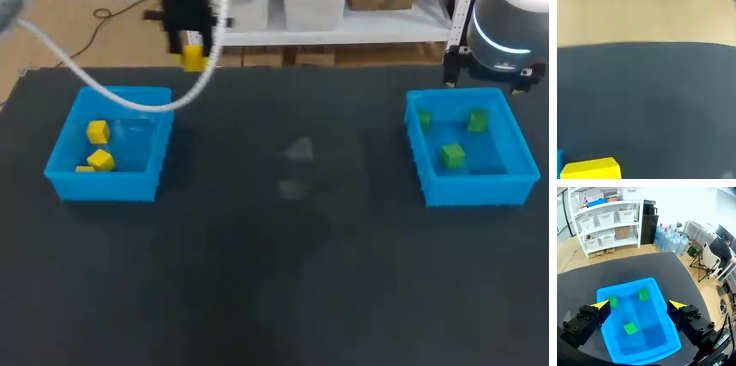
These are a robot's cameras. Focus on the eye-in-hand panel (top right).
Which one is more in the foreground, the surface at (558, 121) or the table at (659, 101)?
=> surface at (558, 121)
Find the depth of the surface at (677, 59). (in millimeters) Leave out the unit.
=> 324
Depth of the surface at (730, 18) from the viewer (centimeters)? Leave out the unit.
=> 144.9
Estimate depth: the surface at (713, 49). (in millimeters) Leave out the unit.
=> 347
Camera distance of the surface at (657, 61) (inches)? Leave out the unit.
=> 12.4
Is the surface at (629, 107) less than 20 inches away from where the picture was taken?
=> yep
